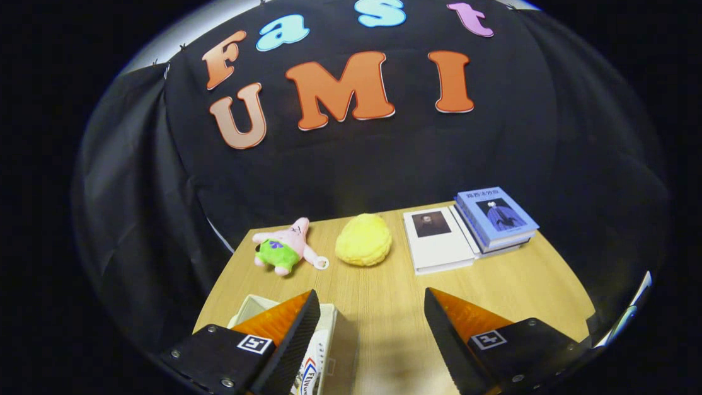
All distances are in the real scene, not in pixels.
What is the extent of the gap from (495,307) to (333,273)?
16.86 inches

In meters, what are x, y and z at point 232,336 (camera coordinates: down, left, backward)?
(0.075, 0.061, -0.065)

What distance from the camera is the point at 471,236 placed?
1.592ft

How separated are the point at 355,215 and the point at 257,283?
503 mm

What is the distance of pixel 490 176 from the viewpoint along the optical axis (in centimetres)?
70.9

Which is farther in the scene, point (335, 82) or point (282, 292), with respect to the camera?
point (335, 82)

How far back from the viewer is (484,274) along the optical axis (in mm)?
394

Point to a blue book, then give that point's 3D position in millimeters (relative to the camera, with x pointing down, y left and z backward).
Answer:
(496, 217), at (55, -373, -434)

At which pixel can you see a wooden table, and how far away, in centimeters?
[389, 288], 44.4 centimeters

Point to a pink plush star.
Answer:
(288, 240)

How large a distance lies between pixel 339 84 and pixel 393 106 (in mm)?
209

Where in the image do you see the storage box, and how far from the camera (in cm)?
[330, 351], 20.0 cm

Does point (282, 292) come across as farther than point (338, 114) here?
No

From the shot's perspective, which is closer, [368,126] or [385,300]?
[385,300]

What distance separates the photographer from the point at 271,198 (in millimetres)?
885

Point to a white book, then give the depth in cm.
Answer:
[437, 238], 51.6 cm

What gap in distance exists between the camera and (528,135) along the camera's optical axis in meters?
0.584

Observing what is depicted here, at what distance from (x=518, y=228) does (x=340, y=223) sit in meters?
0.592

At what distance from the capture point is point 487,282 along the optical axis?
37.1 cm

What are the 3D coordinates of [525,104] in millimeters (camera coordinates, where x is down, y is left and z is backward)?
(-458, -691, -525)

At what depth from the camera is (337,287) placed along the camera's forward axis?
48.2 cm

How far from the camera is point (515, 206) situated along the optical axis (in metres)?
0.449

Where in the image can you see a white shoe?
(309, 370)
